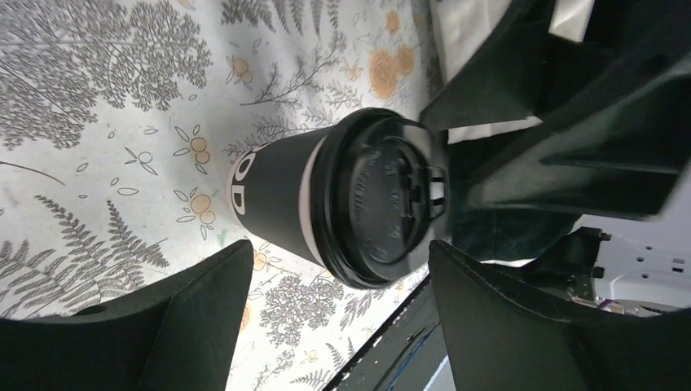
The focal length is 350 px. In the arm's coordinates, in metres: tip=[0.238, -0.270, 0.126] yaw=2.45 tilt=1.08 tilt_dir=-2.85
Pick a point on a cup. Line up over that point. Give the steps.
Cup: pixel (336, 191)
Where the gripper would land: (342, 243)
Error right in the image ≈ -0.006 m
Error up in the image ≈ 0.023 m
Image right, in the arm's axes = (cos(yaw), sin(yaw)) = (cos(2.45), sin(2.45)) = (-0.770, 0.638)
Image up, in the arm's axes = (-sin(yaw), cos(yaw)) = (-0.638, -0.770)
Move = error right × image right + error up × image up = -0.006 × (-0.770, 0.638) + 0.023 × (-0.638, -0.770) = (-0.010, -0.022) m
Target = tip + move = (0.238, -0.270) + (-0.010, -0.022) = (0.228, -0.292) m
Distance to move = √((-0.010)² + (-0.022)²) = 0.024 m
Lined up before moving (within 0.02 m)? 0.024 ≥ 0.02, so no
